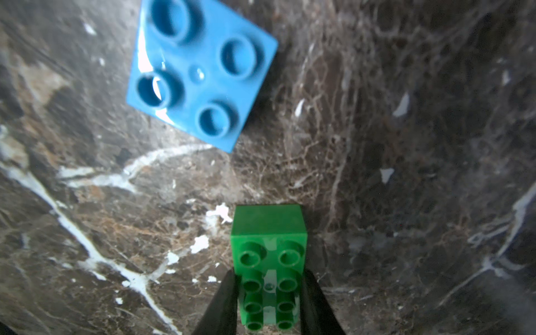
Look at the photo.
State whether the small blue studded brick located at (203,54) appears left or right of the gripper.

left

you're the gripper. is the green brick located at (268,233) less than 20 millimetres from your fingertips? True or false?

false

